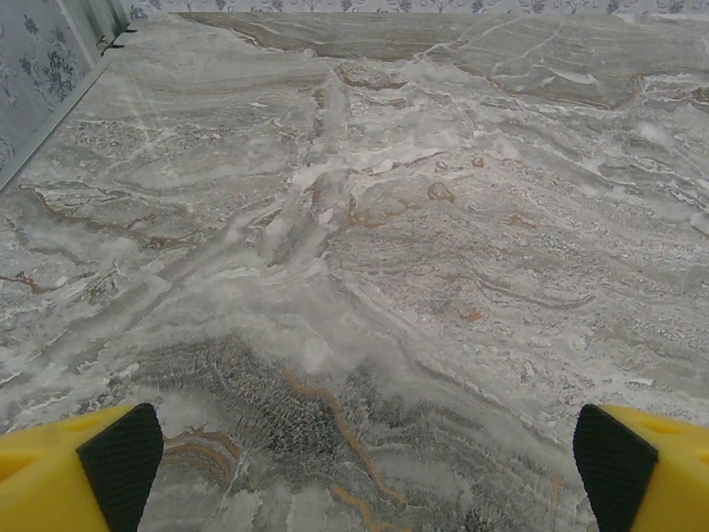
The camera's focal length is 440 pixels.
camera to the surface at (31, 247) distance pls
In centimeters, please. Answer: Around 21.3cm.
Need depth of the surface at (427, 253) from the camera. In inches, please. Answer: I'd say 8.1in.
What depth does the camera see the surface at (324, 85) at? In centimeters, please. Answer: Roughly 29.7cm.
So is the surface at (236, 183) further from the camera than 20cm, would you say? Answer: yep
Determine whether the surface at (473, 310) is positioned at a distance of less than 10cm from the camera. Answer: nope
